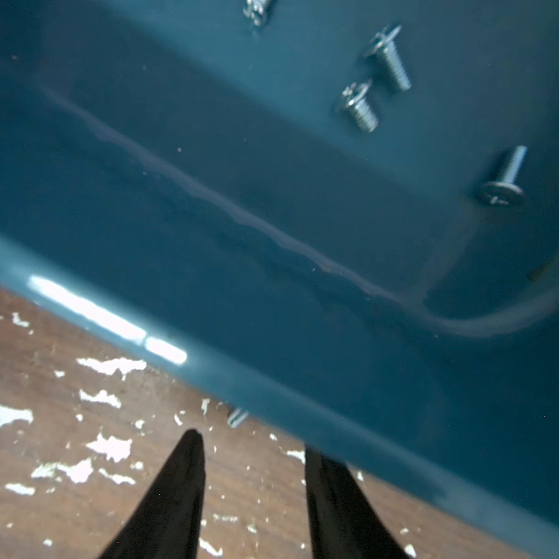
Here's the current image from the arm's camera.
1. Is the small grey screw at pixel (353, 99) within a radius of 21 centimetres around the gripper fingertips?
Yep
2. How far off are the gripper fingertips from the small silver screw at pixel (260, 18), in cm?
Around 11.8 centimetres, I'd say.
